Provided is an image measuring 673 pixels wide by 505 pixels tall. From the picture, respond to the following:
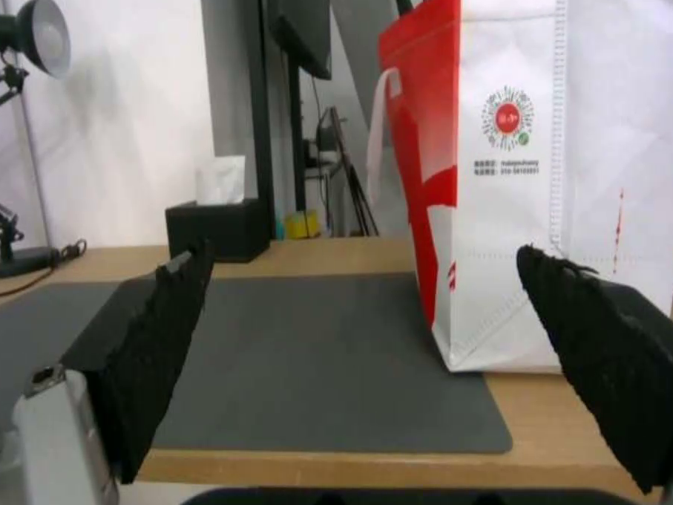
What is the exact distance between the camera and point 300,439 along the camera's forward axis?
1.094 feet

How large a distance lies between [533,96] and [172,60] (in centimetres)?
89.0

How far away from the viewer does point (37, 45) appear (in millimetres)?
759

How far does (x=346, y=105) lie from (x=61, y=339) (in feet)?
9.02

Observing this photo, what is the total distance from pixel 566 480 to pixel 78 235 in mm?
1211

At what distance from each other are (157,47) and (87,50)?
20.0cm

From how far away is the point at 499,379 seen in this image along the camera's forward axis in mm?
390

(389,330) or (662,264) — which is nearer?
(662,264)

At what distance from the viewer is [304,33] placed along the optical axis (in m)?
1.05

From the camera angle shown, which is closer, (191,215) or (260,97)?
(191,215)

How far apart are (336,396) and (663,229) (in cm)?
34.0

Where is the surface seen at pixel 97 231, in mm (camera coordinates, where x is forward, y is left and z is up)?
(1029, 689, 46)

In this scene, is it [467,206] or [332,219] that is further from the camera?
[332,219]

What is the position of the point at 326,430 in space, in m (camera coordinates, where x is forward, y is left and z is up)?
(0.341, 0.009, -0.126)

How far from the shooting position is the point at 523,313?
1.204 feet

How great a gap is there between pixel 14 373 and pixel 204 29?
72.1 centimetres

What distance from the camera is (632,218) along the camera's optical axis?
13.41 inches

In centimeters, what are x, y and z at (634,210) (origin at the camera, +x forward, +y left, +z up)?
(34.0, -28.3, 3.0)

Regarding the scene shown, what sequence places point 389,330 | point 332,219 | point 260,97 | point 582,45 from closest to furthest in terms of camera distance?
point 582,45 → point 389,330 → point 260,97 → point 332,219

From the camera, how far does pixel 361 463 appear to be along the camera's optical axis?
309mm

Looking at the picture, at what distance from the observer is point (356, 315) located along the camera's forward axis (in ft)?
1.77

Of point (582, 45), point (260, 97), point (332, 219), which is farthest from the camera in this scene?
point (332, 219)

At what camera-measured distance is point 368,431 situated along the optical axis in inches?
13.22
